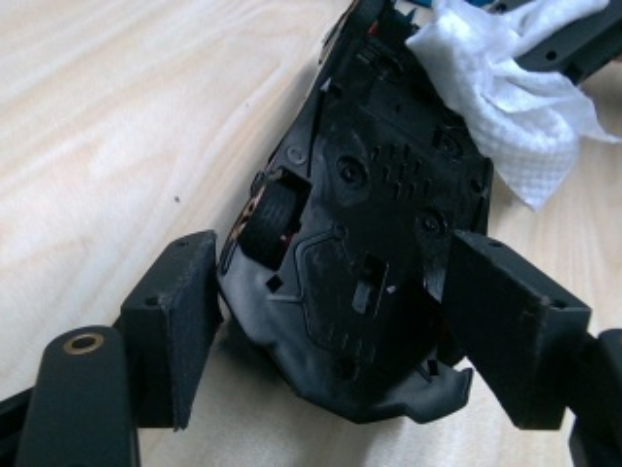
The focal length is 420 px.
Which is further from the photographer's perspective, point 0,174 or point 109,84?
point 109,84

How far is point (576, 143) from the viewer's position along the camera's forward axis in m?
0.14

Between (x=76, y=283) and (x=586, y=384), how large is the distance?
0.377 feet

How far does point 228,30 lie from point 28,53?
0.08 meters

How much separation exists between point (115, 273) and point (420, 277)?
0.08 m

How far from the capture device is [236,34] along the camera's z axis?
188mm

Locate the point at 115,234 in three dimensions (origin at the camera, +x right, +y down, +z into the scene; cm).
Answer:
(-5.8, 0.0, 12.2)

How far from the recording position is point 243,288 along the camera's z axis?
83mm

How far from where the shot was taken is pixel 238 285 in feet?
0.27

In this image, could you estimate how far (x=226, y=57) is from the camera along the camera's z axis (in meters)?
0.18

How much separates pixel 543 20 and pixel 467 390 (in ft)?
0.36

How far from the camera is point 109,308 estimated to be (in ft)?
0.36

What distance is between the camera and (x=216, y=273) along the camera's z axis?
0.09 meters

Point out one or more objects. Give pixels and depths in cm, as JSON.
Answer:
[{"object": "black toy car", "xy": [370, 224], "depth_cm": 9.7}]

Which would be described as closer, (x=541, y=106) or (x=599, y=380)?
(x=599, y=380)

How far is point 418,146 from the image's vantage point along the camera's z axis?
11.0 cm

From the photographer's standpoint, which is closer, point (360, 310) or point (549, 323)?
point (549, 323)

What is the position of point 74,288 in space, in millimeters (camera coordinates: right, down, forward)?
(-63, 15, 111)
